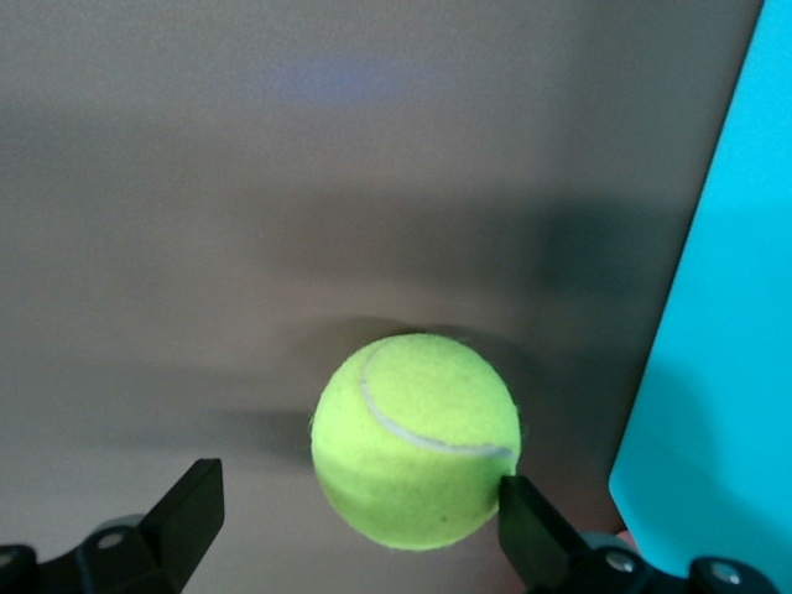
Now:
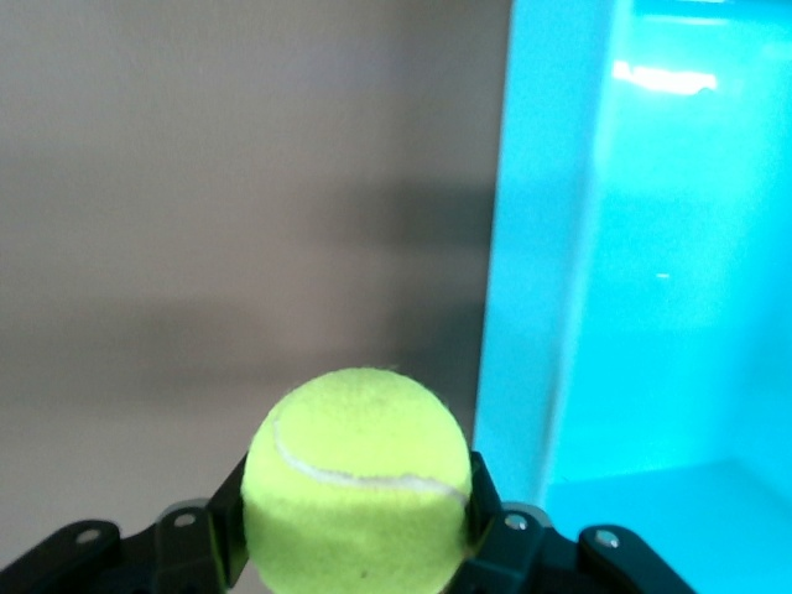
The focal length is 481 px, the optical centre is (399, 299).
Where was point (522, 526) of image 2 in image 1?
on the gripper
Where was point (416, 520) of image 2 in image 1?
moved
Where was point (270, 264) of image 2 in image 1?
[359, 53]
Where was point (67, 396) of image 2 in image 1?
[31, 248]
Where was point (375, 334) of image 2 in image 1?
[506, 201]
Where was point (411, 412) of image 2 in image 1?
moved
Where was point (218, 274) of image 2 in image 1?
[274, 61]
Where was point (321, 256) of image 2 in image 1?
[441, 50]
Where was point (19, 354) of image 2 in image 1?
out of view
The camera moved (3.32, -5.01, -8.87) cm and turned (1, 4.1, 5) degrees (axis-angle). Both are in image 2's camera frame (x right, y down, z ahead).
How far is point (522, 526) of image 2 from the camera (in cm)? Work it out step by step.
Match in image 1: it moves with the camera, so can't triangulate
Depth ≈ 11.0 cm
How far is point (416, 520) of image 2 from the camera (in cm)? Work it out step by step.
Match in image 1: it moved, so can't triangulate
Depth ≈ 12.0 cm
